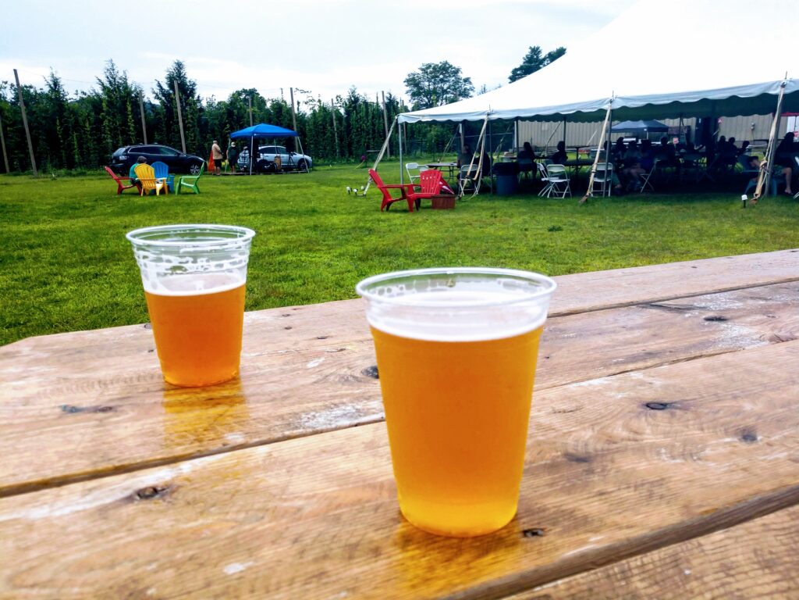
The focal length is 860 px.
**Please compute the straight-line distance between the cup rim at pixel 459,269 and the plastic cup of beer at pixel 456,390.**
6.0 cm

**Give me the range from the camera to the cup rim at pixel 459,269.**
41.8 cm

**I'd like the real length of the plastic cup of beer at pixel 456,390, please.**
12.3 cm

**How long would the cup rim at pixel 459,269 be if I held it up to a ruler?**
9.6 cm

**Checking: how far is the plastic cup of beer at pixel 456,390 from my camera right now?**
39.6 cm

